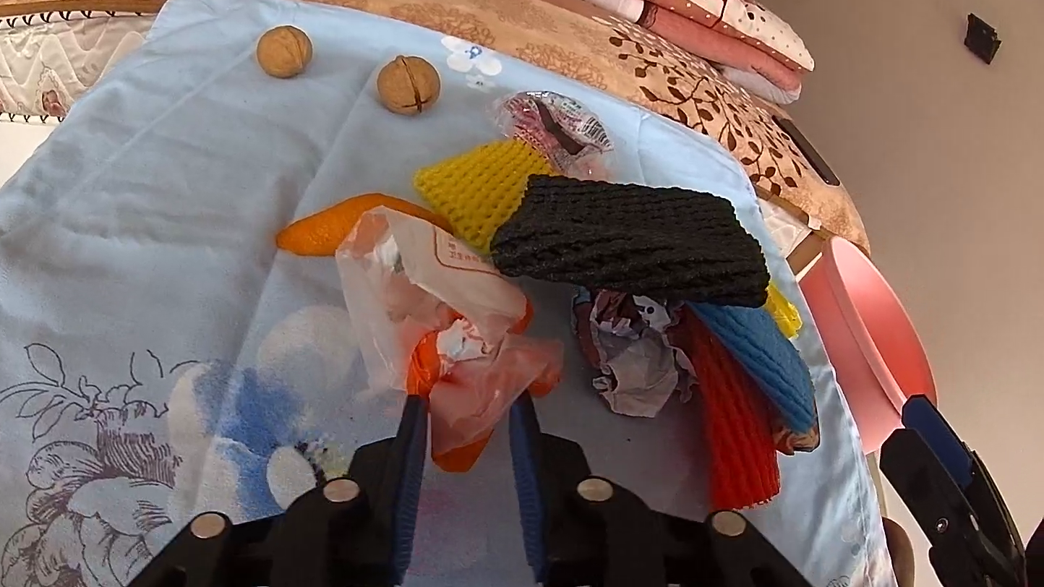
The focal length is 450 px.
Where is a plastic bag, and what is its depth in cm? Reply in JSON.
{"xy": [439, 326], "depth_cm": 12.2}
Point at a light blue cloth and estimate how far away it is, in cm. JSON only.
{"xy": [122, 365], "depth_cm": 11.3}
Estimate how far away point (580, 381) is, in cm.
17.4
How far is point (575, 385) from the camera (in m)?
0.17
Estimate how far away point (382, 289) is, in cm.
12.5
